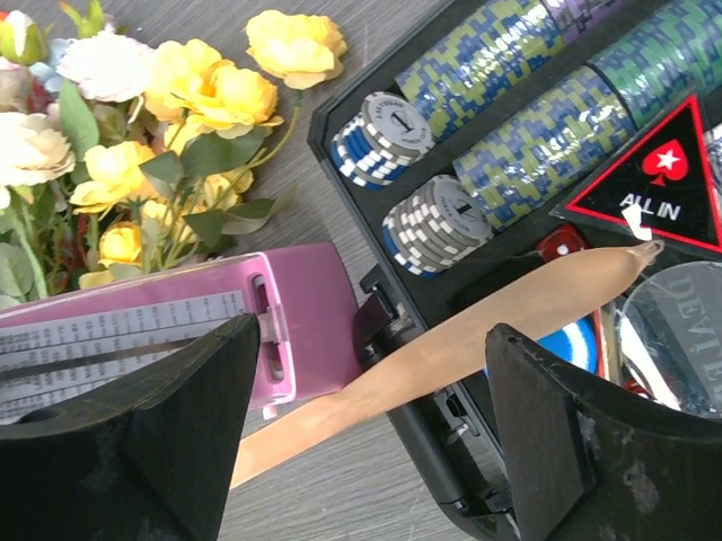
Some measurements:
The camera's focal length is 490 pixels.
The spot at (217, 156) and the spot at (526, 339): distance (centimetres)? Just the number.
23.7

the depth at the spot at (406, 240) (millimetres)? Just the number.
222

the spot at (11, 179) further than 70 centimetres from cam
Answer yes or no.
No

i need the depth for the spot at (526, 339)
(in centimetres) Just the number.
11.8

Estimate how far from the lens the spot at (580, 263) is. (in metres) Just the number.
0.181

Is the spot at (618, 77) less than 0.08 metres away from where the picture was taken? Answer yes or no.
No

